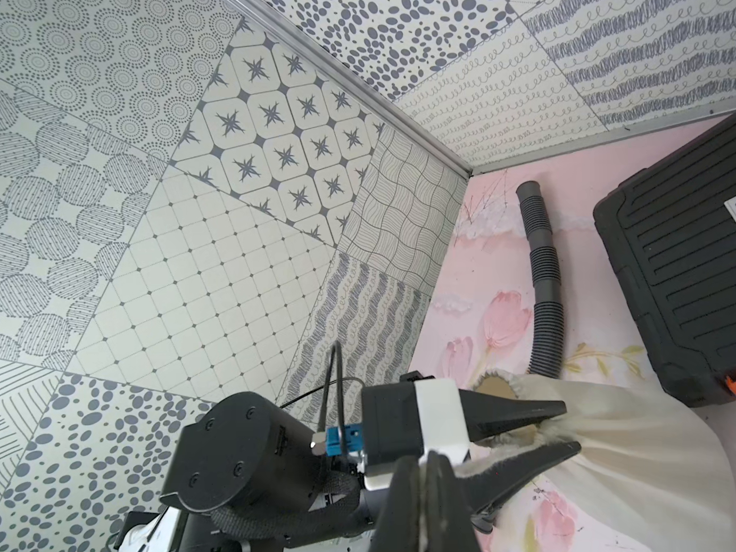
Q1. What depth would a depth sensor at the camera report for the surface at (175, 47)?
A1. approx. 27 inches

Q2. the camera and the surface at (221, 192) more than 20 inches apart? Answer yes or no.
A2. yes

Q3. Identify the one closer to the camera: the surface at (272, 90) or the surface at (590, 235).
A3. the surface at (590, 235)

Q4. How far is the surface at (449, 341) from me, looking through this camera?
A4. approx. 30 inches

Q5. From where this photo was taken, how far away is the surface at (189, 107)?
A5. approx. 28 inches

